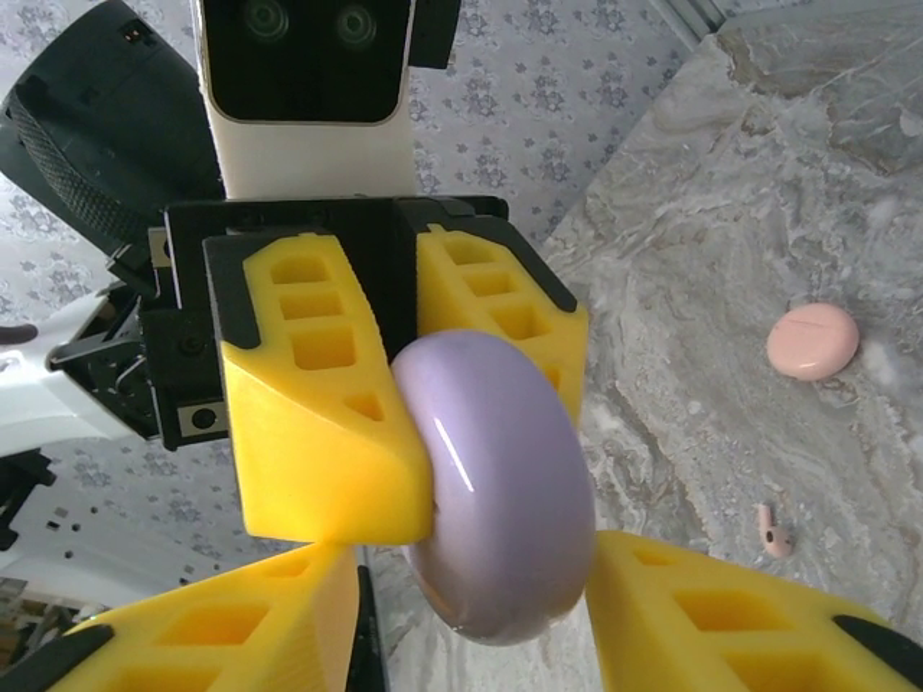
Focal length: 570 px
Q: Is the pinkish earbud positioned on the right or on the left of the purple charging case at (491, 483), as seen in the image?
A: right
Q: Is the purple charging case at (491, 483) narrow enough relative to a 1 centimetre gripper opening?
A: no
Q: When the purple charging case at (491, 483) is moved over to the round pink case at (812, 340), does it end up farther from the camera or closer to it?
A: farther
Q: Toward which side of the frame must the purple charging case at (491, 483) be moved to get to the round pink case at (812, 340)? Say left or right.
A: right
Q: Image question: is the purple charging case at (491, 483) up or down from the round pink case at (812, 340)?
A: down
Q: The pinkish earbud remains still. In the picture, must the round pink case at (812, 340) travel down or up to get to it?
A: down
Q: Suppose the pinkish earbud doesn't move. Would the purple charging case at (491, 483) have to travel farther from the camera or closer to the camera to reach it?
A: farther
